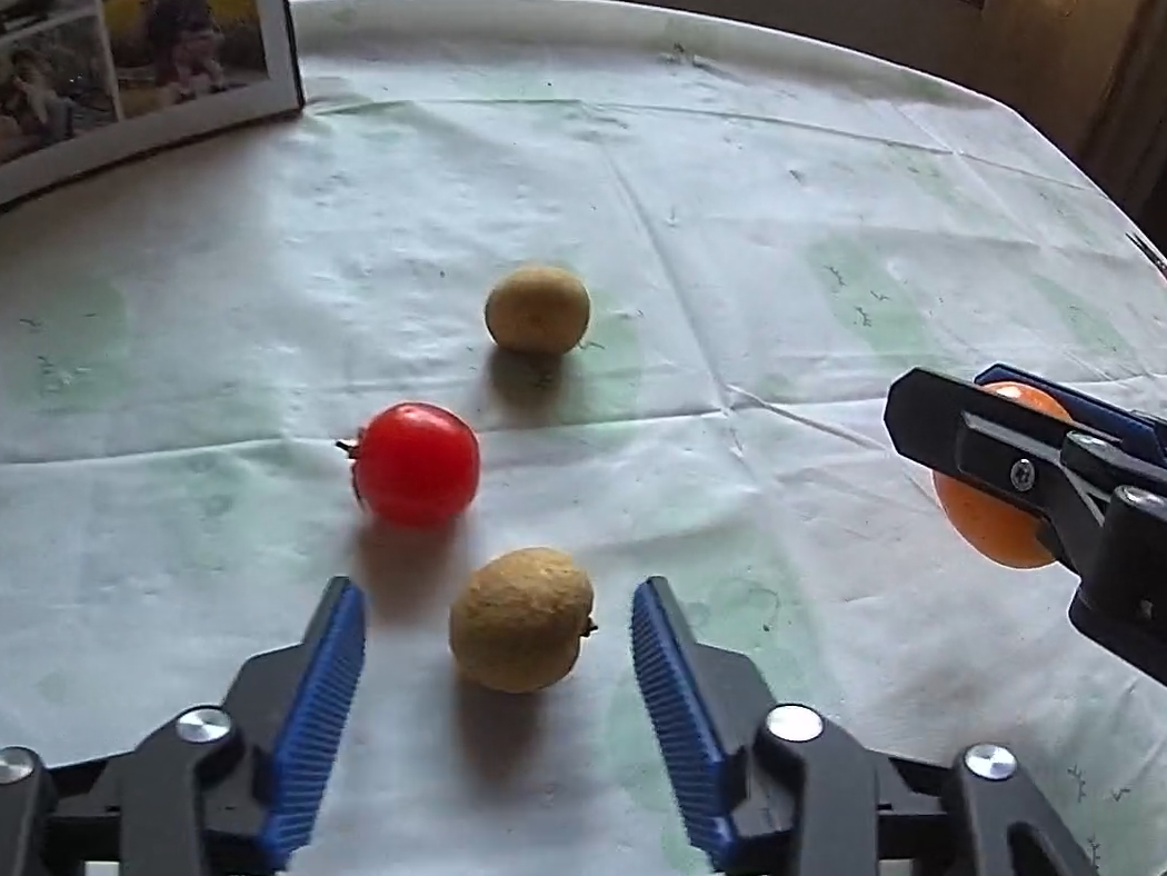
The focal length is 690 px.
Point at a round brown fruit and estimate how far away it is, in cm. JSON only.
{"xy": [521, 616], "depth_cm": 11.8}
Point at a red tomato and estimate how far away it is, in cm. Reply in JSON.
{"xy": [417, 455], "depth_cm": 14.0}
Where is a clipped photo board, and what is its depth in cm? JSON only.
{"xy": [58, 29], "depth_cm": 20.6}
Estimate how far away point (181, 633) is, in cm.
13.0
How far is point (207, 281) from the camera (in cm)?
20.1
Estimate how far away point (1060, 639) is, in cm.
13.5
